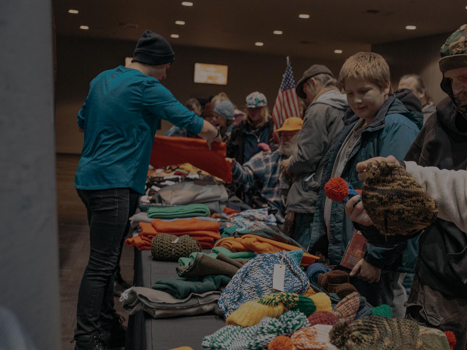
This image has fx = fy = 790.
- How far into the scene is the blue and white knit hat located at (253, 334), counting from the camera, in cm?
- 179.4 cm.
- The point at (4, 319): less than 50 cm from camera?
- No.
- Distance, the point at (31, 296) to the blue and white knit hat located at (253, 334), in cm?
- 80.3 cm.
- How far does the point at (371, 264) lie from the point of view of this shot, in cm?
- 242.5 cm.
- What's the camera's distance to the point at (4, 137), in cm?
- 98.3 cm.
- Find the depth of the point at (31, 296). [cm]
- 102.9 cm.
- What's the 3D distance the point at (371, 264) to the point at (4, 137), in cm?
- 154.0 cm.
